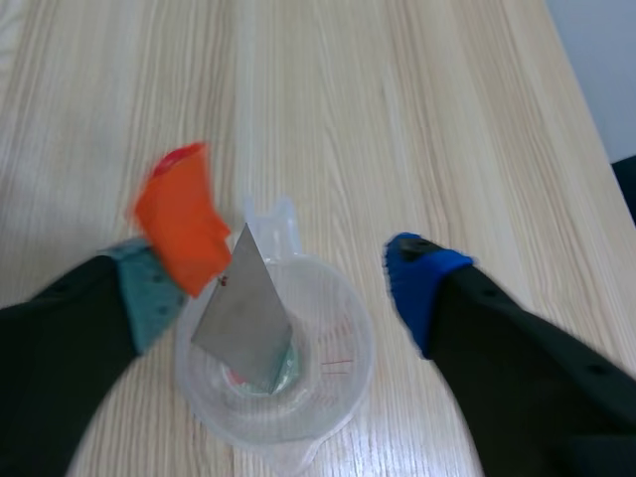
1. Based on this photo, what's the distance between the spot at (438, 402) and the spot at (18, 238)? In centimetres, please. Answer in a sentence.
The 3D distance between the spot at (438, 402) and the spot at (18, 238) comes to 30 cm.
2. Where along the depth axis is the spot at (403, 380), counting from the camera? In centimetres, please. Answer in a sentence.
The depth of the spot at (403, 380) is 28 cm.
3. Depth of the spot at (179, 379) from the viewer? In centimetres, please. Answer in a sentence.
The spot at (179, 379) lies at roughly 24 cm from the camera.
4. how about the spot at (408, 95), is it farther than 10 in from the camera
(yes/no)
yes
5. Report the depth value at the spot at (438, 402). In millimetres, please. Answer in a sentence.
The range from the camera to the spot at (438, 402) is 275 mm.
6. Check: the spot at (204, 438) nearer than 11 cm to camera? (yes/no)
no
